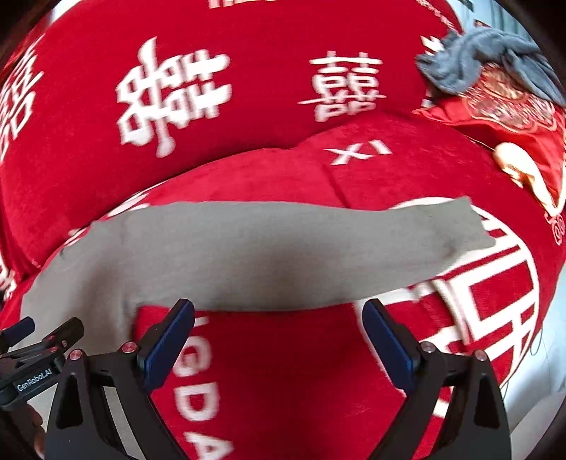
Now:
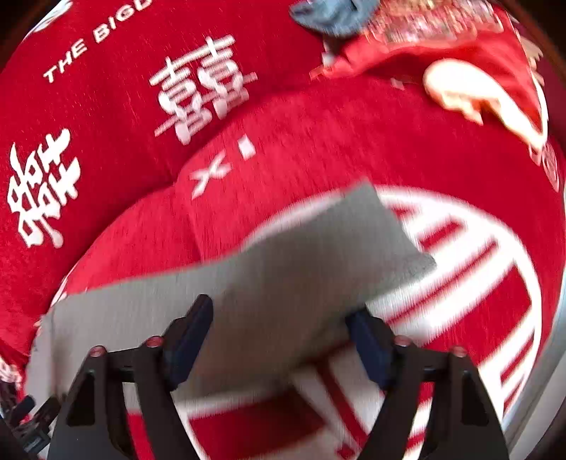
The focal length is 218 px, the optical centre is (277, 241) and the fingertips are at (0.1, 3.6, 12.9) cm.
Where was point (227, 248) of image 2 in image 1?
[377, 207]
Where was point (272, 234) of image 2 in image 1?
[423, 206]
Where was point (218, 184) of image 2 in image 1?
[359, 163]
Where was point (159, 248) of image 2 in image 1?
[311, 189]
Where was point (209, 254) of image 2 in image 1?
[360, 206]
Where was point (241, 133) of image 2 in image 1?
[372, 133]
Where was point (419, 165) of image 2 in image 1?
[487, 200]
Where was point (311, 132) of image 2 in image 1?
[426, 154]
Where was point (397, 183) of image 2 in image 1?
[478, 204]
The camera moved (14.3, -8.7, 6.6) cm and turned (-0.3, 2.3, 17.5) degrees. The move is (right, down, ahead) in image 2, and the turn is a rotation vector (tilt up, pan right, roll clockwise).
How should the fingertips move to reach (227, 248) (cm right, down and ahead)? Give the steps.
Match in image 1: (377, 207)
Lens distortion: too large to triangulate
Estimated depth ~ 18.8 cm
Right of the camera = (x - centre x) * depth / focal length = (227 - 277) * 18.8 / 218 = -4.3 cm
Down from the camera = (y - centre y) * depth / focal length = (248 - 241) * 18.8 / 218 = 0.6 cm
From the fingertips = (right, down, depth) - fingertips = (-4.3, 0.6, 18.8) - (0.1, 3.6, 12.9) = (-4.4, -3.0, 5.9) cm
Is that point where the fingertips would close? no
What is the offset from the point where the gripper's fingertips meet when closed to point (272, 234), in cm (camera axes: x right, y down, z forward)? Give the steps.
Match in image 1: (423, 206)
Lens distortion: too large to triangulate
Estimated depth ~ 15.9 cm
Right of the camera = (x - centre x) * depth / focal length = (272 - 277) * 15.9 / 218 = -0.4 cm
Down from the camera = (y - centre y) * depth / focal length = (234 - 241) * 15.9 / 218 = -0.5 cm
From the fingertips = (right, down, depth) - fingertips = (-0.4, -0.5, 15.9) - (0.1, 3.6, 12.9) = (-0.5, -4.1, 3.0) cm
Is that point where the fingertips would close? no
